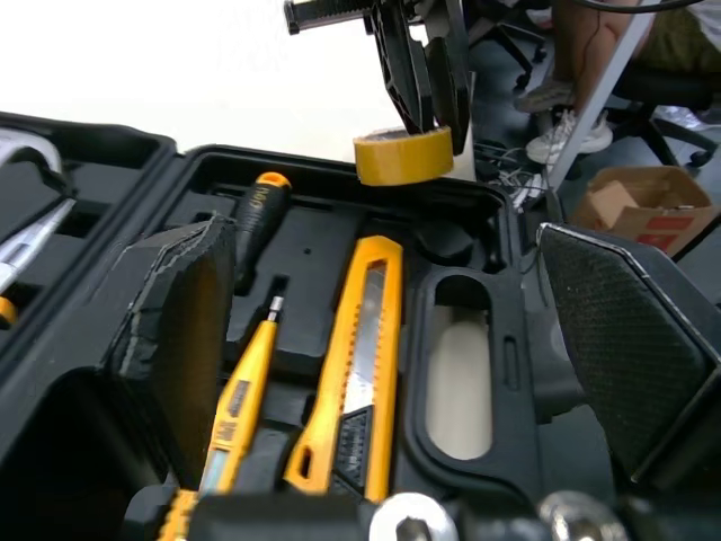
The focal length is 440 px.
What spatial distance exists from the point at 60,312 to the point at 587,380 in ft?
0.62

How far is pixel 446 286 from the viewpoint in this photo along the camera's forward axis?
21.0 cm

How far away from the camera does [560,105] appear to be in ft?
4.27

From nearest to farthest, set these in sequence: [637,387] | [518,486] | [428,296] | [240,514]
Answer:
[240,514] < [637,387] < [518,486] < [428,296]

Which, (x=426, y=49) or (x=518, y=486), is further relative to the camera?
(x=426, y=49)

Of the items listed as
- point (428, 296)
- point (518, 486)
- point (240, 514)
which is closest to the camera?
point (240, 514)

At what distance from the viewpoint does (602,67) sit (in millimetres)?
1044

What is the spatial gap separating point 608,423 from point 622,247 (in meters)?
0.03

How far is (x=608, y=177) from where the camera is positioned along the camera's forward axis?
41.51 inches

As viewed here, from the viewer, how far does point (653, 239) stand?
1032mm

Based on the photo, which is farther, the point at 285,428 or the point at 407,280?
the point at 407,280

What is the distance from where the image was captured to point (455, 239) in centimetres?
23.3

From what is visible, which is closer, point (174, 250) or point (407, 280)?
point (174, 250)

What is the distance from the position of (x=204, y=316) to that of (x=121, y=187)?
0.20m

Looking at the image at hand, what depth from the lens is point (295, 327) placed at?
0.19 metres

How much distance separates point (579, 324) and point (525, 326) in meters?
0.11

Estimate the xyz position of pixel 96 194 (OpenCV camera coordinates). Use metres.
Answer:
(-0.139, -0.039, 0.231)

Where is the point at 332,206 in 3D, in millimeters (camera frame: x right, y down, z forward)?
(-16, -36, 258)

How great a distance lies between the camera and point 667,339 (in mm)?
61

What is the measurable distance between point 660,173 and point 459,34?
1.10 m

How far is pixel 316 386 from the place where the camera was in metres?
0.19

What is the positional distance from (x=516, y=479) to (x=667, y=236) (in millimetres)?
1111

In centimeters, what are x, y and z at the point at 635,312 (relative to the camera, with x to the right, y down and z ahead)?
(4.3, 0.7, 6.7)
